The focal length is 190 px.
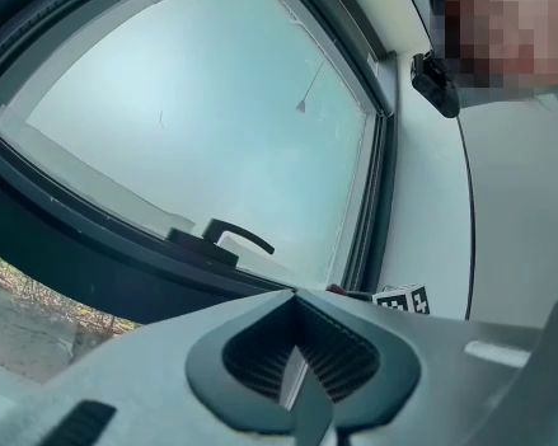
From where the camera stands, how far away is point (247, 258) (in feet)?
1.234

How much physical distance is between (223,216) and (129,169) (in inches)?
6.69

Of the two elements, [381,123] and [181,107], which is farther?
[381,123]

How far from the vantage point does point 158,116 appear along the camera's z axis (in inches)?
9.92

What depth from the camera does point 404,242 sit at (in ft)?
1.677

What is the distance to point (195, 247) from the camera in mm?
269

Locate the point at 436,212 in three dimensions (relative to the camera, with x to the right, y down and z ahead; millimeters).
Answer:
(466, -18, 470)

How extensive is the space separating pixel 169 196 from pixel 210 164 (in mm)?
88

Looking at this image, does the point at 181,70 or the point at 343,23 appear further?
the point at 343,23

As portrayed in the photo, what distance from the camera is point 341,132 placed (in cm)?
58.2

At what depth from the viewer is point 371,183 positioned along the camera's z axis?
1.901 feet

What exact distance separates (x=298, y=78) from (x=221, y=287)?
54.0 centimetres

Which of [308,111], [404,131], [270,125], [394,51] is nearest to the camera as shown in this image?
[270,125]

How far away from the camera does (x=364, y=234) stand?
0.537 m

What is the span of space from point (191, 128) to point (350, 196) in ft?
1.660

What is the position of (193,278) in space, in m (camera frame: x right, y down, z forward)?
(-0.107, 0.072, 0.234)

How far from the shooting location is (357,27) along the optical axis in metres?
0.772

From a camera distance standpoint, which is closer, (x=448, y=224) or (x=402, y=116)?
(x=448, y=224)

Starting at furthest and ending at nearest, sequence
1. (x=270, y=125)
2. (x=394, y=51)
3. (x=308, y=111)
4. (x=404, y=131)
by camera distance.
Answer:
(x=394, y=51) → (x=404, y=131) → (x=308, y=111) → (x=270, y=125)

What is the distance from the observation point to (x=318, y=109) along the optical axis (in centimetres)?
50.1

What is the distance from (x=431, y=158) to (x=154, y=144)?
78.2 cm

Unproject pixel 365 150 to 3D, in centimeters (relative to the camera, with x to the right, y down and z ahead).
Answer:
(32.2, -26.6, 64.1)

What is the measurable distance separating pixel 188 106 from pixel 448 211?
0.694 meters
